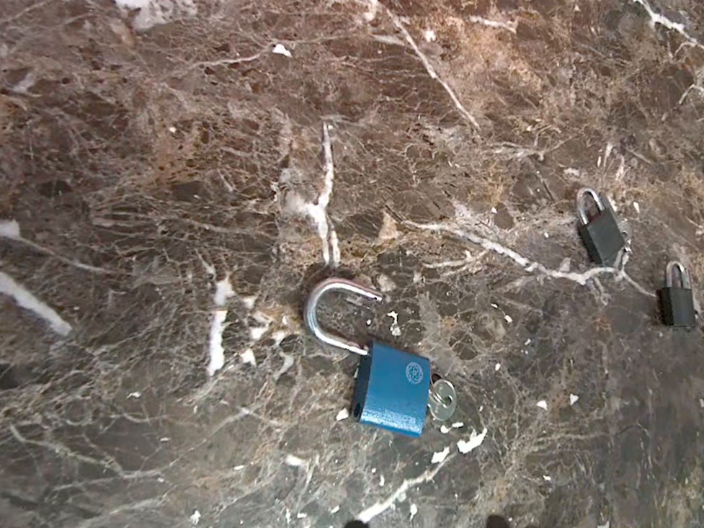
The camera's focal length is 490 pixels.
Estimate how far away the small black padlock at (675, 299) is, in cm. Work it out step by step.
Real size ≈ 4.8 cm
Edges: (670, 262), (679, 326)
Size in pixels = √((679 - 670)² + (326 - 262)²) = 65 px
Distance = focal length × real size / size in pixels = 490 × 4.8 / 65 = 36.2 cm
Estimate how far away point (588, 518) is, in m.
0.305
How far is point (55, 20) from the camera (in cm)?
20.0
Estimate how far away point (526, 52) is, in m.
0.353
